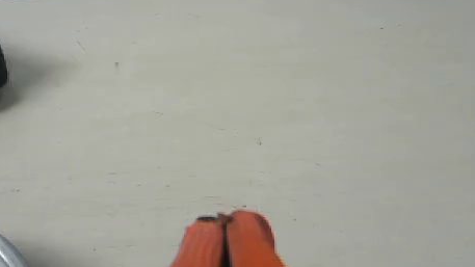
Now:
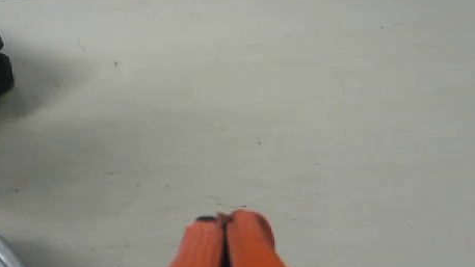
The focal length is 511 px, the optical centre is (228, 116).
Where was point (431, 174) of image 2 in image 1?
[431, 174]
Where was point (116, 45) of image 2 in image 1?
[117, 46]
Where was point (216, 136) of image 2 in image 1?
[217, 137]
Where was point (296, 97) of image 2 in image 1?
[296, 97]
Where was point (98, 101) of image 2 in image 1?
[98, 102]
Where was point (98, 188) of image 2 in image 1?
[98, 188]
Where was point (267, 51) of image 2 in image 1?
[267, 52]
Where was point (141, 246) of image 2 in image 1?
[142, 246]
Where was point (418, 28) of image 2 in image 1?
[418, 29]
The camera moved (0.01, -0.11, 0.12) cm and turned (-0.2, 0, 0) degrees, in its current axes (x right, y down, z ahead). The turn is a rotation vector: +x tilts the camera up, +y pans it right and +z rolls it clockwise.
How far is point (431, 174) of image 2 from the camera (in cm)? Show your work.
Same point in image 1: (431, 174)
Lens distortion: small
With the camera's turn undone = (431, 174) rotated by (0.2, 0, 0) degrees = (431, 172)
Parallax in y = 172 - 174 = -2 px, too small to triangulate
Depth by eye ≈ 36.8 cm
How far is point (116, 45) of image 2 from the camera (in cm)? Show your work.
Same point in image 1: (117, 46)
Lens distortion: small
With the camera's turn undone = (117, 46) rotated by (0.2, 0, 0) degrees = (117, 44)
Parallax in x = 117 - 116 = 1 px, too small to triangulate
Depth by eye ≈ 53.7 cm
